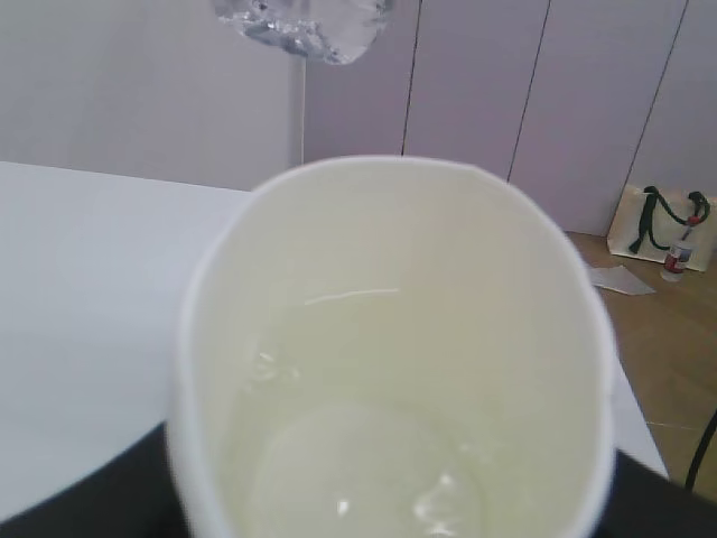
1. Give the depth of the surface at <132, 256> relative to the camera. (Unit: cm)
39 centimetres
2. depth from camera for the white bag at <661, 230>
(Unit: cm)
206 centimetres
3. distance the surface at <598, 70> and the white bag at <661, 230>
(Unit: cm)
65 centimetres
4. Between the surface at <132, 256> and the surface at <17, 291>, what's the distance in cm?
7 centimetres
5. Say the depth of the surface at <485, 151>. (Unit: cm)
198 centimetres
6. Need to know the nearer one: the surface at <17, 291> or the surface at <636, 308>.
The surface at <17, 291>
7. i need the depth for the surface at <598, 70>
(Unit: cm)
186 centimetres
